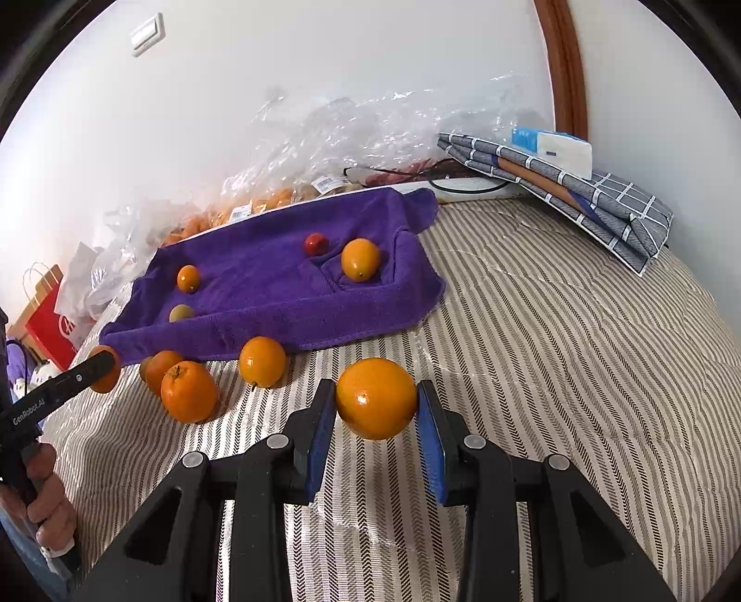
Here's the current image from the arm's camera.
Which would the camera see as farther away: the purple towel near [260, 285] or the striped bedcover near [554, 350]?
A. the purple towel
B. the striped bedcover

A.

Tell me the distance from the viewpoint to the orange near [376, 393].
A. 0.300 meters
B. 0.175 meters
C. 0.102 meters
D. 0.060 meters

C.

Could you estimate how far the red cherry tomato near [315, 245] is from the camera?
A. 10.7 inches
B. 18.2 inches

A.

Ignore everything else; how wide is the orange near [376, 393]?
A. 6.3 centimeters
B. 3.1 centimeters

B.

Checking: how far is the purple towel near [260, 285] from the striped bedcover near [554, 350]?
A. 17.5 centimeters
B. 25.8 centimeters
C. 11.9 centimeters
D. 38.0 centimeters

B.

